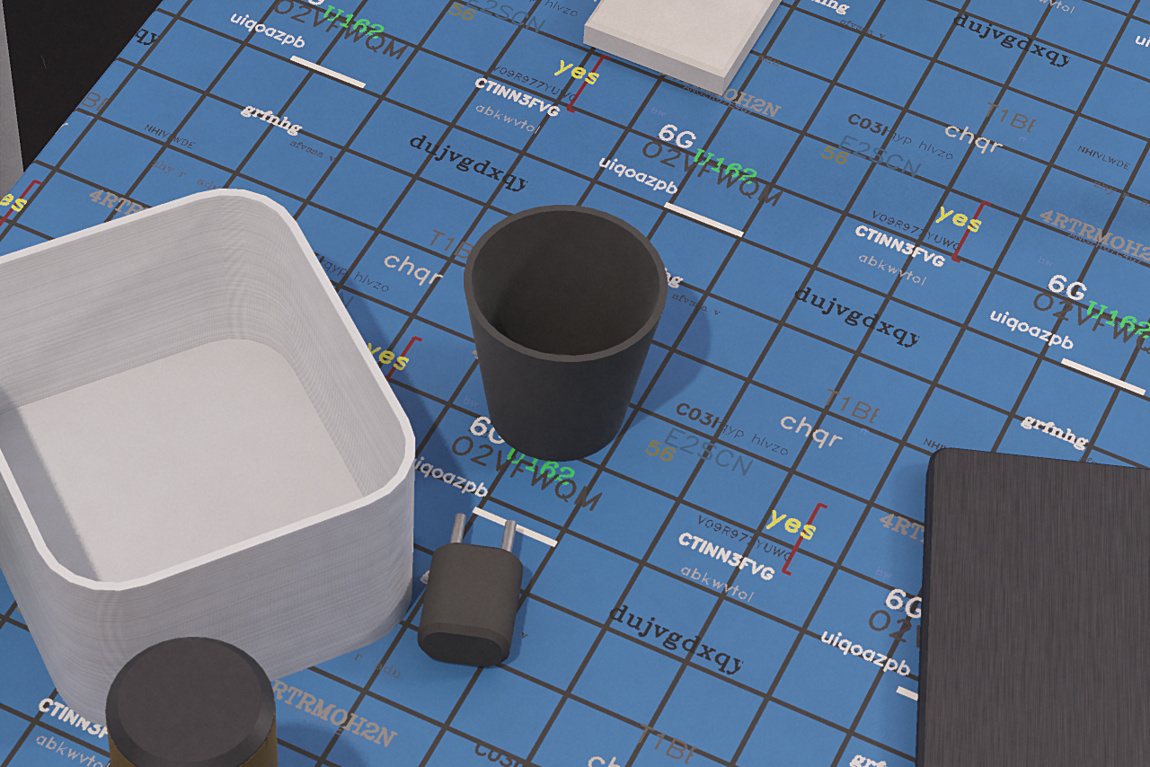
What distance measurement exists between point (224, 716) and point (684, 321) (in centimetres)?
34.4

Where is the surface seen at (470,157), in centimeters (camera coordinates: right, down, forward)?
(-4.3, -9.3, 134.1)

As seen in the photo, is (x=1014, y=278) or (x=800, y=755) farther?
(x=1014, y=278)

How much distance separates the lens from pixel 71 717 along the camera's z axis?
1.165m

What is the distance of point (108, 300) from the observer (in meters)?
1.222

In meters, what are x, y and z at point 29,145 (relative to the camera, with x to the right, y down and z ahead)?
(-0.387, -0.169, 2.302)

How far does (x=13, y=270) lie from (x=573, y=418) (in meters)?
0.214

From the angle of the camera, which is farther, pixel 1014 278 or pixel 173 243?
pixel 1014 278

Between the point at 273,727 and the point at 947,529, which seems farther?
the point at 947,529

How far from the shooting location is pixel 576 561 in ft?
3.996

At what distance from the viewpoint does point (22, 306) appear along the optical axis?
1.202m

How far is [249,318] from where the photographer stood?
4.137 ft

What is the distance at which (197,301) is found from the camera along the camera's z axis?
1.247 m

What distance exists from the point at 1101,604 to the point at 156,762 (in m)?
0.384

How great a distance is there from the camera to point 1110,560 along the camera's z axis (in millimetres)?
1216

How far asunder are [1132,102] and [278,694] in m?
0.463

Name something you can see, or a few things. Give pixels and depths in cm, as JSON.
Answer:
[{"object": "cup", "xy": [562, 310], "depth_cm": 125.8}, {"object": "plug", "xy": [471, 600], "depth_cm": 117.5}]

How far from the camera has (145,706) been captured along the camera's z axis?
1012 mm
